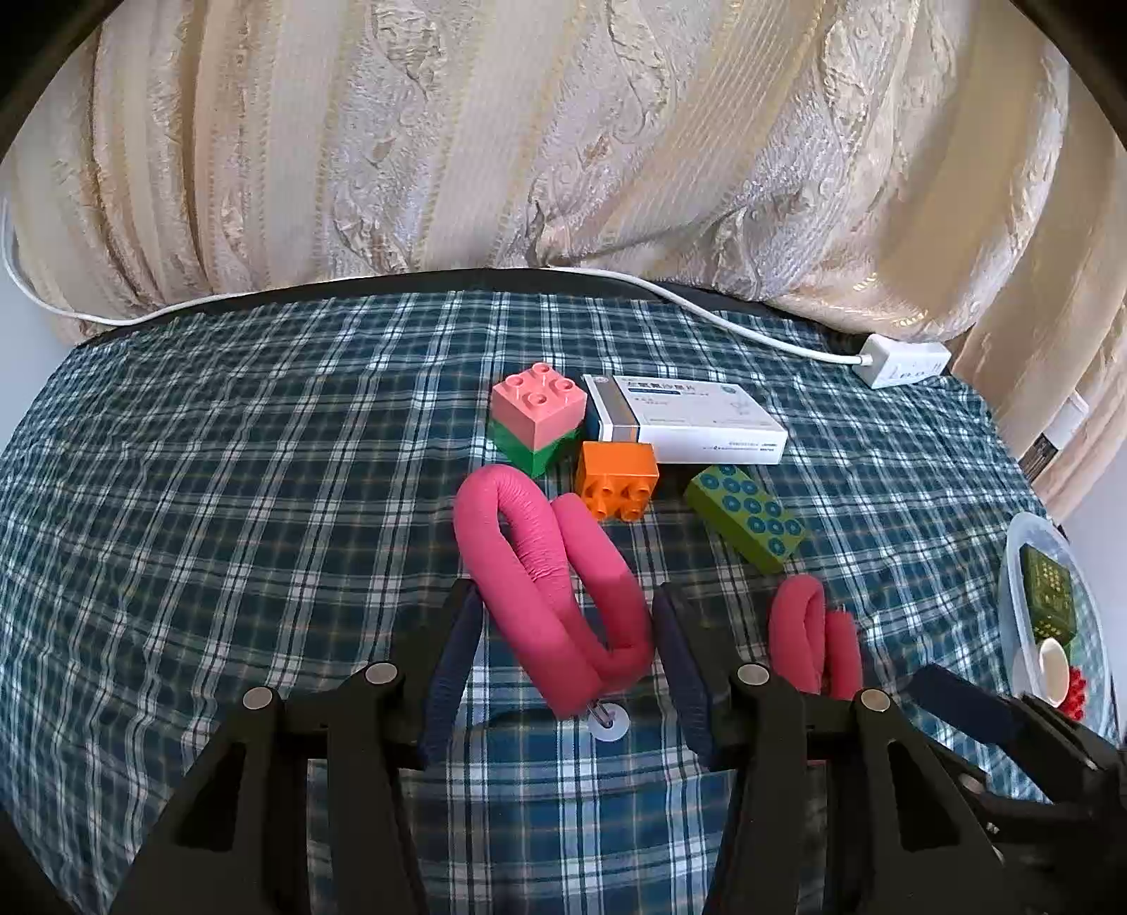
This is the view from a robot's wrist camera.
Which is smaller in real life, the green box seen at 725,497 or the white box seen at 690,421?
the green box

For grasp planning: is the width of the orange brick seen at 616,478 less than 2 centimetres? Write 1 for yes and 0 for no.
0

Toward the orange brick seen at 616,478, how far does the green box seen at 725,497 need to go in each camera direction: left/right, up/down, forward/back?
5.4 centimetres to the left, 0.9 centimetres up and 1.8 centimetres back

